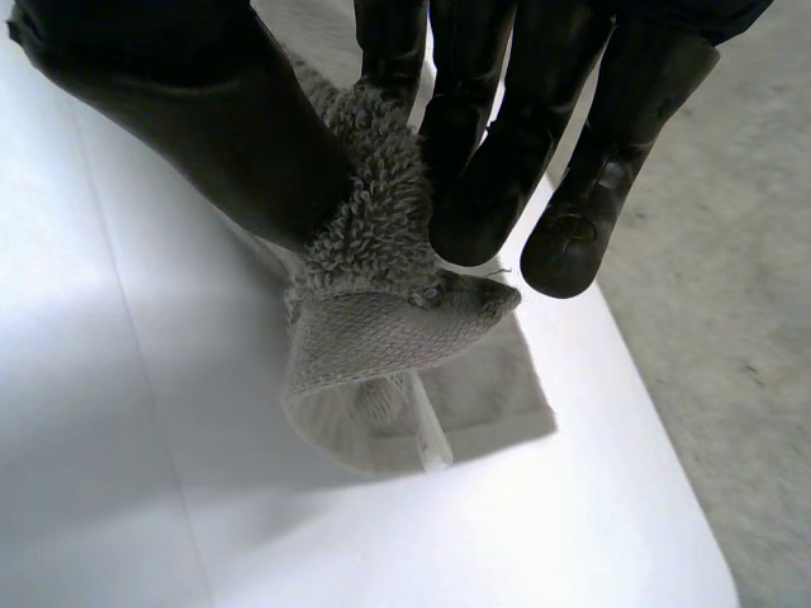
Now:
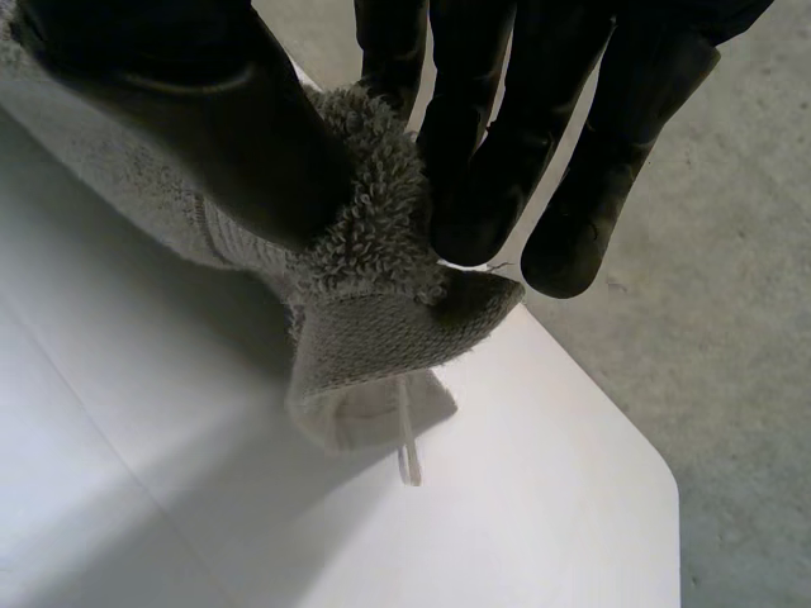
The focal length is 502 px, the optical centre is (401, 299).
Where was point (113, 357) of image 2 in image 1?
[183, 281]
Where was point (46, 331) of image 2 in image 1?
[122, 228]
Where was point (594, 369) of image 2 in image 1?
[687, 451]
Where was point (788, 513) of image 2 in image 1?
out of view
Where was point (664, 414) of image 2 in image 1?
[753, 533]
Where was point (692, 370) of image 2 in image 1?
out of view
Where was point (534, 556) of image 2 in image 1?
out of view
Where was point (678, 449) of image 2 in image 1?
[756, 577]
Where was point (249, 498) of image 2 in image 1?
[277, 493]
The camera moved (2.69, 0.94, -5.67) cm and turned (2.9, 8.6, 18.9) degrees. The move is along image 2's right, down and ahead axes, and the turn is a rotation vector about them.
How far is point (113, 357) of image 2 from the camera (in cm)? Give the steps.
Same point in image 1: (183, 281)
Lens distortion: small
With the camera's turn undone = (183, 281) rotated by (-2.9, -8.6, -18.9) degrees = (98, 396)
Disparity in y = 396 - 357 = 39 px
Pixels from centre = 396 - 299 = 97 px
Depth = (focal length * move down - pixels from centre * move ahead) / disparity = (502 * 0.94 - 97 * (-5.67)) / 39 = (471.88 - (-549.99)) / 39 = 1021.87 / 39 = 26.2 cm
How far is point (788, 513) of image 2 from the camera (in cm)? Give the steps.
Same point in image 1: out of view, so can't triangulate
Estimated depth ≈ 60.3 cm
